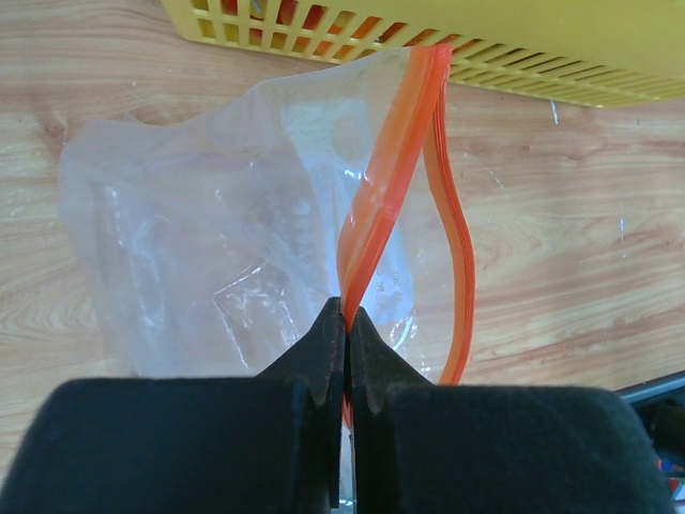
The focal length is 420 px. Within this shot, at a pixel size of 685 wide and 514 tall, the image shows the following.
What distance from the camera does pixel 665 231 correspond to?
17.60 inches

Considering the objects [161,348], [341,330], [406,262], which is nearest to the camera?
[341,330]

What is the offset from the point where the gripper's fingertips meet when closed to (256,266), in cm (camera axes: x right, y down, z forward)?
(-7.3, -1.4, 18.4)

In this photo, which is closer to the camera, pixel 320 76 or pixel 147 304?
pixel 147 304

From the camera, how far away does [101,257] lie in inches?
11.30

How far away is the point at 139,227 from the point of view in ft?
0.985

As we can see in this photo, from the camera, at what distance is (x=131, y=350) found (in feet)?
0.979

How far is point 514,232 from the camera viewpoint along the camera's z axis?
38.6 cm

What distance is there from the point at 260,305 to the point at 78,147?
0.167m

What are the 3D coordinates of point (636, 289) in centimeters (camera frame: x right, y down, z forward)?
(30.8, 3.1, 44.3)

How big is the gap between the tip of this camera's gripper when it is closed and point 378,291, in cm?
20.3

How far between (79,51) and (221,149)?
0.105 m

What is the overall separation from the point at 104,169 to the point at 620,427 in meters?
0.323

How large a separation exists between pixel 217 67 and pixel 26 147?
0.133m

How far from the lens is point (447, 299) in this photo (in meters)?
0.371

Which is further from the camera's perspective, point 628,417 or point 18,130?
point 18,130

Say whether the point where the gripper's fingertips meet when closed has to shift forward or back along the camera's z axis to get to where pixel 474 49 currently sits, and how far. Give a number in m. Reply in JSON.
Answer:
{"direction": "forward", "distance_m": 0.101}

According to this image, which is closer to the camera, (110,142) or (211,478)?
(211,478)

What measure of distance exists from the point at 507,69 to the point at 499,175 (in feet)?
0.357

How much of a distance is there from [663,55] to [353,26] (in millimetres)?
179

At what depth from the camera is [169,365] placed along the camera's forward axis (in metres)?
0.313

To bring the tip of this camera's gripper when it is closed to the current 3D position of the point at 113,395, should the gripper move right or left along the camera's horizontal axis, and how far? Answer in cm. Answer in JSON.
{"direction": "left", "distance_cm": 1.8}

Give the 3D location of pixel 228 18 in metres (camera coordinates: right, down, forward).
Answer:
(-0.067, -0.134, 0.230)

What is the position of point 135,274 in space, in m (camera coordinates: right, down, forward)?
(-0.154, 0.010, 0.300)

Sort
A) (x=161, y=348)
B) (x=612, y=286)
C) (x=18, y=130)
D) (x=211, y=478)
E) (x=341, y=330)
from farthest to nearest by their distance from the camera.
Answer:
1. (x=612, y=286)
2. (x=161, y=348)
3. (x=18, y=130)
4. (x=341, y=330)
5. (x=211, y=478)

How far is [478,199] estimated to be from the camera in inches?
14.58

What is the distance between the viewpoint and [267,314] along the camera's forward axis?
1.109ft
